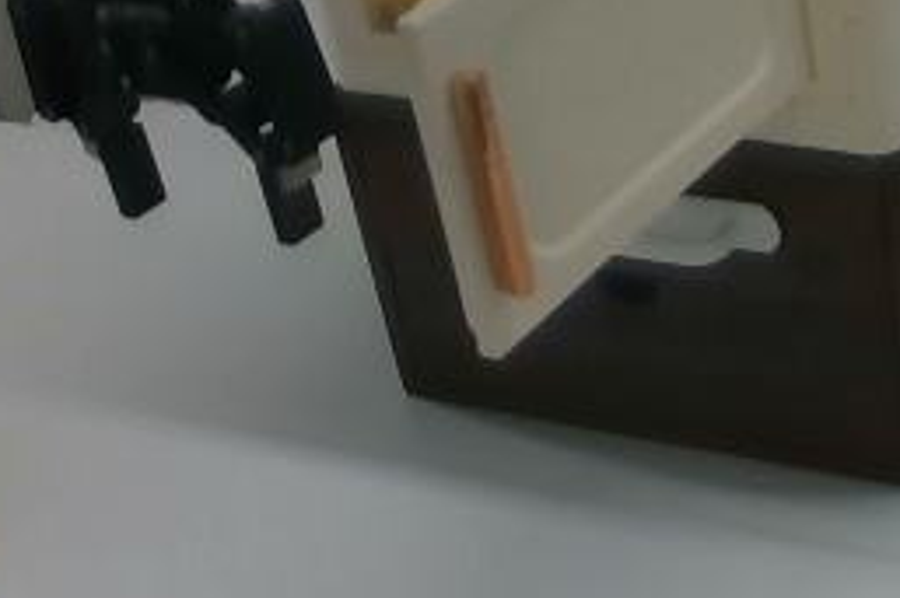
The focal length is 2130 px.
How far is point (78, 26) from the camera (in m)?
0.859
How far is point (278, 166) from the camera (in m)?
0.846
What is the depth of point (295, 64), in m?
0.820
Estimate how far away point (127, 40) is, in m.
0.847
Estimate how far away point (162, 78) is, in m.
0.836
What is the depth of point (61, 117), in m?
0.896
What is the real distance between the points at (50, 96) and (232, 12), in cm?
12.0
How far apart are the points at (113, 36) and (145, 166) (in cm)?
8.3
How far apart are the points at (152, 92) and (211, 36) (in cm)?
5.1
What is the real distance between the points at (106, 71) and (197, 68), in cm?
4.5
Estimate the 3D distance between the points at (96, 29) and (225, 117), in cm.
7.1
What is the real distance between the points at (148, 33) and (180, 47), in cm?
1.6
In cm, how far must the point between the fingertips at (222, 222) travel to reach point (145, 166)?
4.8
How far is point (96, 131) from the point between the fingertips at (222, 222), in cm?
6.4
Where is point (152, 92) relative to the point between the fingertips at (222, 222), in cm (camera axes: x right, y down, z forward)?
-1.9, -5.0, -3.9
